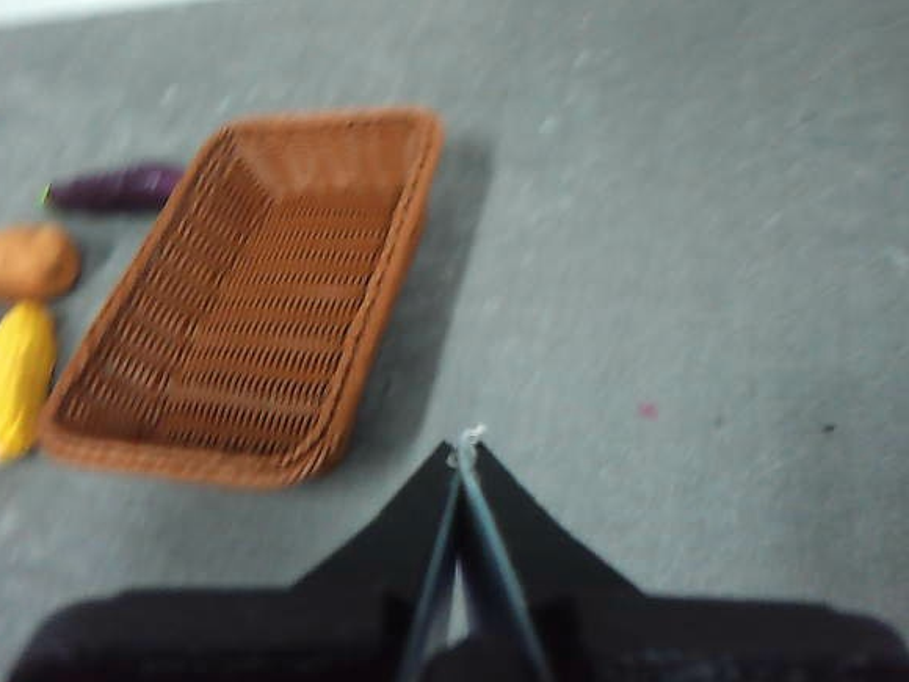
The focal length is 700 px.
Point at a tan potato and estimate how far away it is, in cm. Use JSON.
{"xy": [24, 262], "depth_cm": 53.0}
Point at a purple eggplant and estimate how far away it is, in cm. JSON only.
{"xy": [141, 187], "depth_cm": 57.2}
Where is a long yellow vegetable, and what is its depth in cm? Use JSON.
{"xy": [16, 364], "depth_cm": 48.2}
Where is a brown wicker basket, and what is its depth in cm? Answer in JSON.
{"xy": [218, 369], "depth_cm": 47.0}
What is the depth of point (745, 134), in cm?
49.1
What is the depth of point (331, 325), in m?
0.47
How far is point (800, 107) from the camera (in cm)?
49.4
